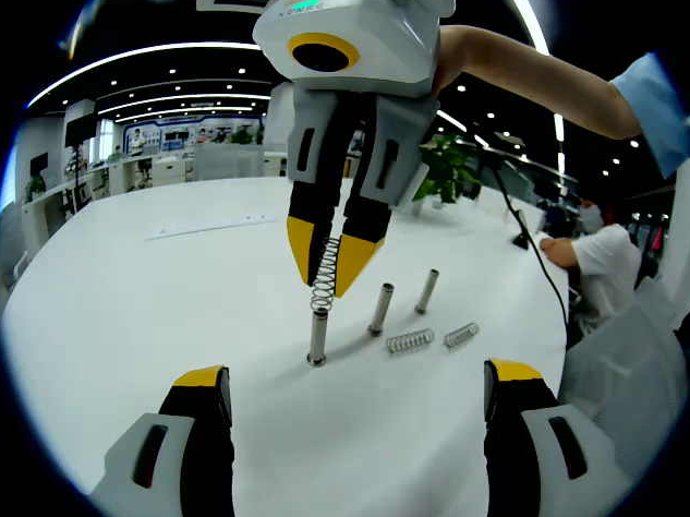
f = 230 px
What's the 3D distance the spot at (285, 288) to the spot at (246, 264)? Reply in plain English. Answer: ~8.1 centimeters
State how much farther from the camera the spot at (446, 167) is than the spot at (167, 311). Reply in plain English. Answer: 37.3 centimeters farther.
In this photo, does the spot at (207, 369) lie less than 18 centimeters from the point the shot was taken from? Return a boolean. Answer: True
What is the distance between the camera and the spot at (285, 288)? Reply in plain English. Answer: Roughly 28.2 centimeters from the viewpoint.
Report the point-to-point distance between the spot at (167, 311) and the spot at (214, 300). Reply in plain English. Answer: Straight line: 6.2 centimeters.
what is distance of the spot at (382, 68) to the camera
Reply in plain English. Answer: 7.2 centimeters from the camera.
